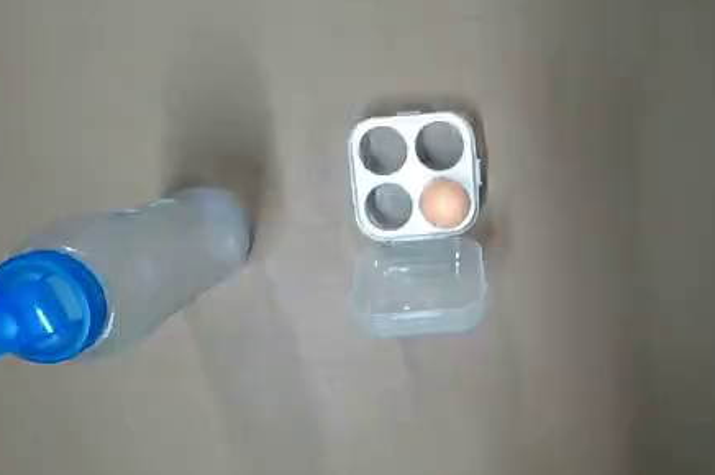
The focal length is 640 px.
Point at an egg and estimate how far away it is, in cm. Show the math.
Position in the image: (446, 202)
Opposite edges: (429, 186), (460, 222)
Apparent size = sqrt((460 - 429)**2 + (222 - 186)**2) = 48 px
Real size ~ 3.8 cm
Distance from the camera = focal length * real size / apparent size = 640 * 3.8 / 48 = 50.7 cm
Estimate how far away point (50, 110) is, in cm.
55.2
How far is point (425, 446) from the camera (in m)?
0.621
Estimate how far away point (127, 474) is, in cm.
64.1
